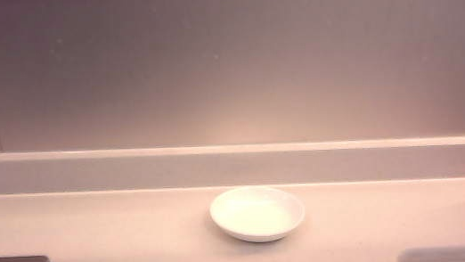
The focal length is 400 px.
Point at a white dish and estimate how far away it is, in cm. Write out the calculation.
Location: (254, 214)
Edge pixels: (210, 214), (304, 214)
Size in the image = 304 - 210 = 94 px
Actual size ≈ 10.0 cm
Distance from the camera = focal length * actual size / size in the image = 400 * 10.0 / 94 = 42.6 cm
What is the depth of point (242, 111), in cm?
50.4
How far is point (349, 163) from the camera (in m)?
0.520
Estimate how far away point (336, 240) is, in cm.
41.8
